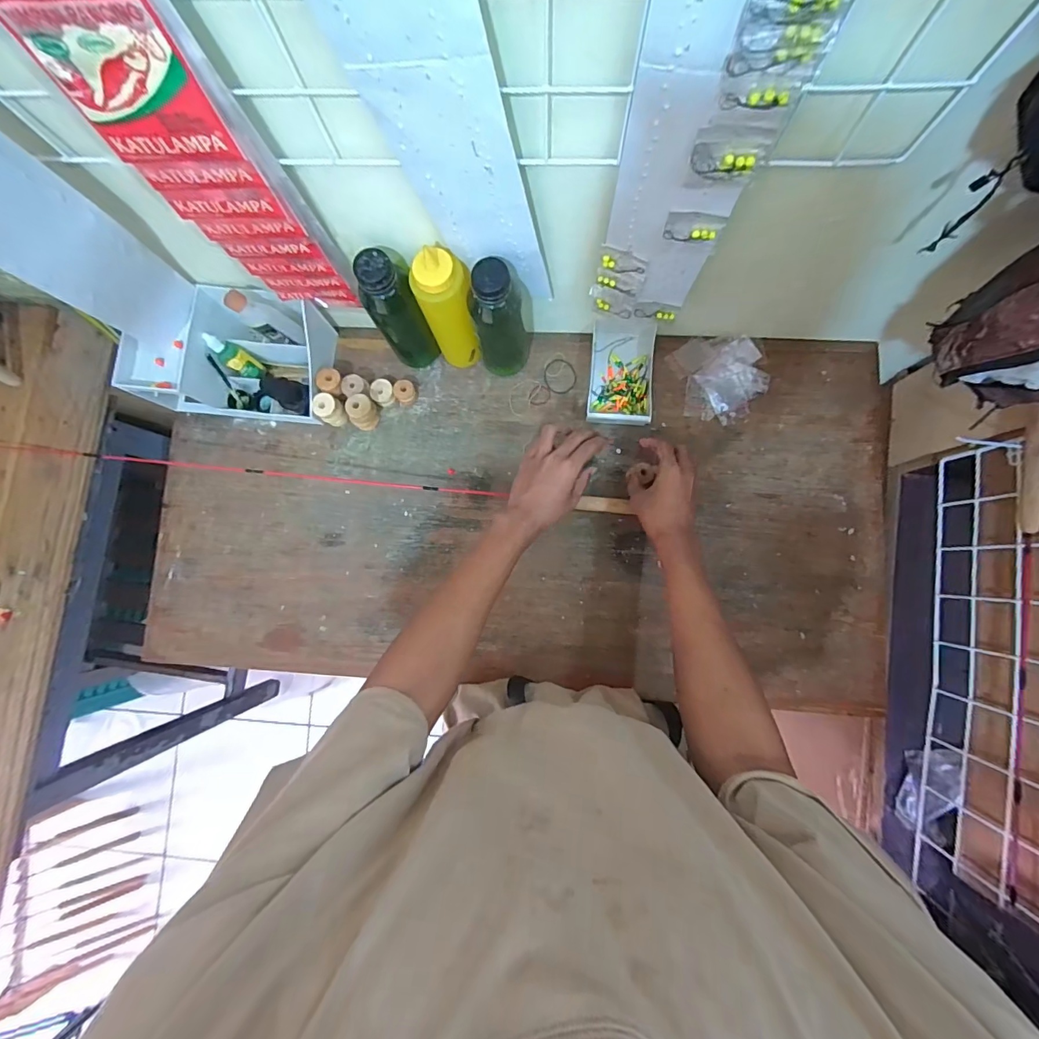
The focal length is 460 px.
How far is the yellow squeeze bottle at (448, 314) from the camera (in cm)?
56.5
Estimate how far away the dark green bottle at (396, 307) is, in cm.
57.4
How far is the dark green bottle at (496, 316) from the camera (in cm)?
56.2
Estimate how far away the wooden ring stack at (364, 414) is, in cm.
63.8
